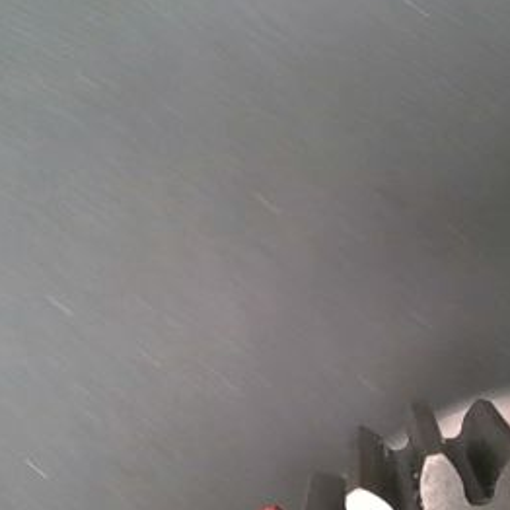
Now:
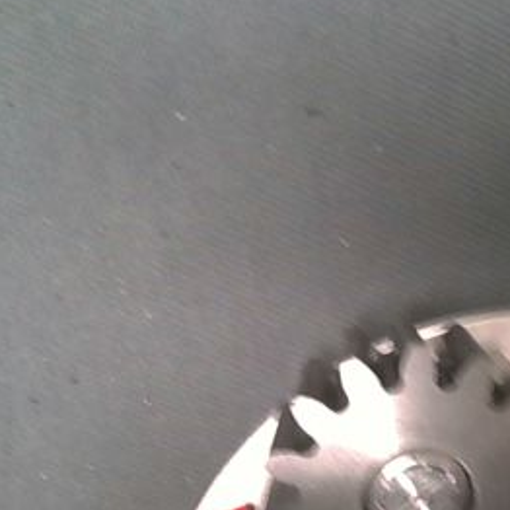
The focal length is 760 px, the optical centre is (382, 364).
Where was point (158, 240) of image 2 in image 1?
[242, 320]
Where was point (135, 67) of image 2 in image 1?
[222, 161]
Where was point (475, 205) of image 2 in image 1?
out of view
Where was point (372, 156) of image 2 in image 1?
[444, 240]
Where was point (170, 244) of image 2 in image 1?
[253, 324]
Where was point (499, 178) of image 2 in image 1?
out of view
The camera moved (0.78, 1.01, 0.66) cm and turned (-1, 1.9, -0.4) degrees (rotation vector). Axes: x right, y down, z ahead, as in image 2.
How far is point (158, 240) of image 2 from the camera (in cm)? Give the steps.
In image 1: (242, 320)
Lens distortion: small
Corrected for the turn = (242, 320) rotated by (1, -1.9, 0.4) degrees = (216, 305)
Shift in y = 305 - 240 = 65 px
Pixels from centre = 305 - 364 = -59 px
Depth = (focal length * move down - pixels from centre * move ahead) / shift = (760 * 1.01 - (-59) * 0.66) / 65 = (767.6 - (-38.94)) / 65 = 806.54 / 65 = 12.4 cm
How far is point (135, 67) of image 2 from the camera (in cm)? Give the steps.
In image 1: (222, 161)
Lens distortion: small
Corrected for the turn = (222, 161) rotated by (1, -1.9, 0.4) degrees = (196, 144)
Shift in y = 144 - 67 = 77 px
Pixels from centre = 144 - 364 = -220 px
Depth = (focal length * move down - pixels from centre * move ahead) / shift = (760 * 1.01 - (-220) * 0.66) / 77 = (767.6 - (-145.2)) / 77 = 912.8 / 77 = 11.9 cm
